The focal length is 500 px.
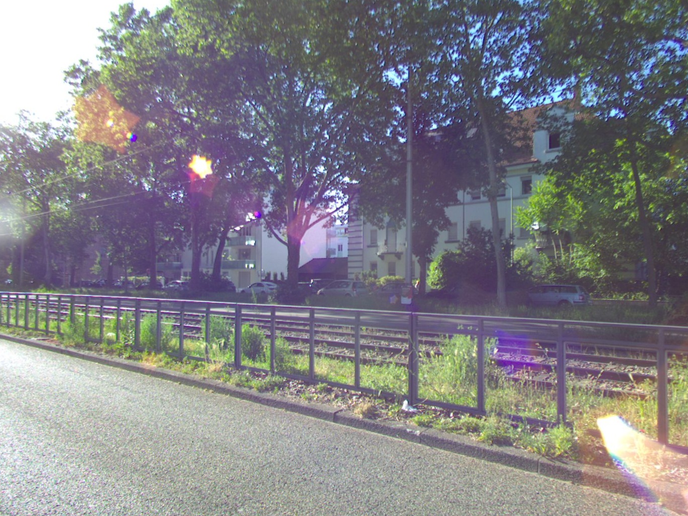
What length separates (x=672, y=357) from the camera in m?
8.59

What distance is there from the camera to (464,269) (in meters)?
24.3

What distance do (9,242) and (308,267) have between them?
152ft

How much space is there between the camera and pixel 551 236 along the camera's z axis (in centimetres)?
3874

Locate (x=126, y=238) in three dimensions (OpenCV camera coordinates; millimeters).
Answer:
(-21105, -1875, 49118)

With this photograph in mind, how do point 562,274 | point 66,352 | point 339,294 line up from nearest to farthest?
1. point 66,352
2. point 339,294
3. point 562,274

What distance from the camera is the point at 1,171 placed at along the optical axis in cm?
5235

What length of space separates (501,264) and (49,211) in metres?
54.8

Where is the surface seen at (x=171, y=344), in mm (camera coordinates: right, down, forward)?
(-2971, 1449, 8669)

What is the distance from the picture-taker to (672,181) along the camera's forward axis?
103 feet

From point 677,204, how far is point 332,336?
29971 mm

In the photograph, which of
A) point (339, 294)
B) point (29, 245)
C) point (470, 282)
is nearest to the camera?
point (470, 282)

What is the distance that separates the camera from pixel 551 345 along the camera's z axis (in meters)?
11.3

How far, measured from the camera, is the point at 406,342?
465 inches

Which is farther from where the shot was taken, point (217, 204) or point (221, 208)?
point (221, 208)

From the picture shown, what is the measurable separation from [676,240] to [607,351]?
2653cm

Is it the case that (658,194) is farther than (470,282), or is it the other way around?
(658,194)

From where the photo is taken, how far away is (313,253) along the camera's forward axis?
7039 centimetres

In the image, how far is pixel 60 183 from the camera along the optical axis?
55.4 m

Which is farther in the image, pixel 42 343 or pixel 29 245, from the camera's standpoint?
pixel 29 245

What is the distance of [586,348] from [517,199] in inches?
1300

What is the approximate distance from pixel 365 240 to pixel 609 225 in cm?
2460

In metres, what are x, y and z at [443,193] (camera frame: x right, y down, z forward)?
(6.13, -3.88, 31.11)
